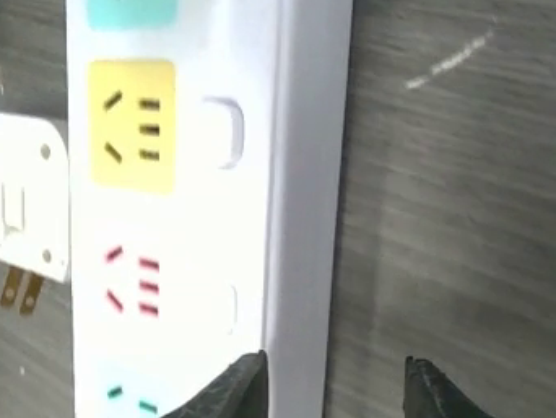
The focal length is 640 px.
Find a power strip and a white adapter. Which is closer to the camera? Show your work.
Power strip: at (208, 12), depth ≈ 14.6 cm
White adapter: at (18, 166), depth ≈ 22.1 cm
Depths: 14.6 < 22.1
Closer: power strip
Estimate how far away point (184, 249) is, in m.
0.16
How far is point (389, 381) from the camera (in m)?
0.17
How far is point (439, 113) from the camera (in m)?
0.15
